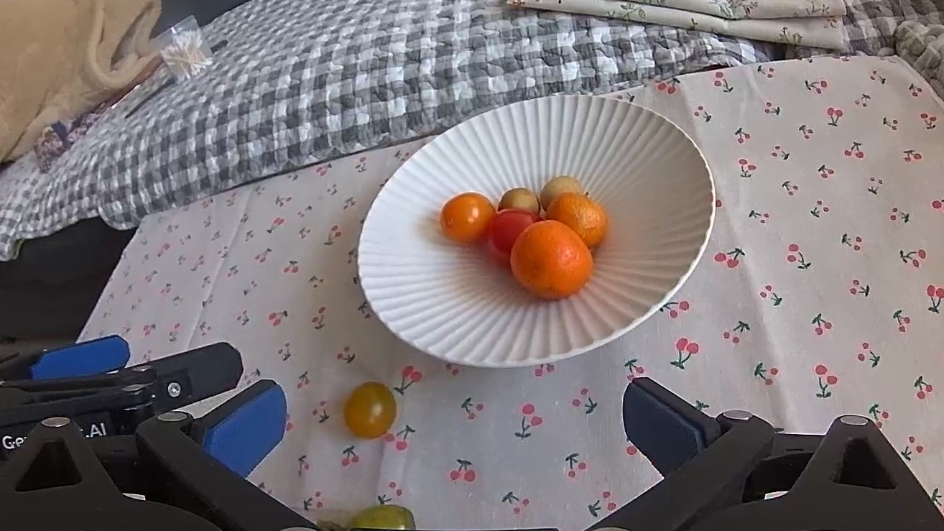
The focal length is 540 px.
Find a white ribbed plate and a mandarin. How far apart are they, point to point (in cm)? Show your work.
White ribbed plate: pixel (440, 295), depth ~ 31.0 cm
Mandarin: pixel (552, 262), depth ~ 26.9 cm
Offset in the image plane ~ 6.1 cm
Depth offset = 31.0 - 26.9 = 4.1 cm
Distance = sqrt(offset in the image plane**2 + depth offset**2) = sqrt(6.1**2 + 4.1**2) = 7.3 cm
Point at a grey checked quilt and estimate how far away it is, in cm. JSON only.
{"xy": [392, 45], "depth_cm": 48.4}
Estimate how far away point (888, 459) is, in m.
0.06
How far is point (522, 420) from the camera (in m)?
0.27
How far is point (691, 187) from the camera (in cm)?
28.1
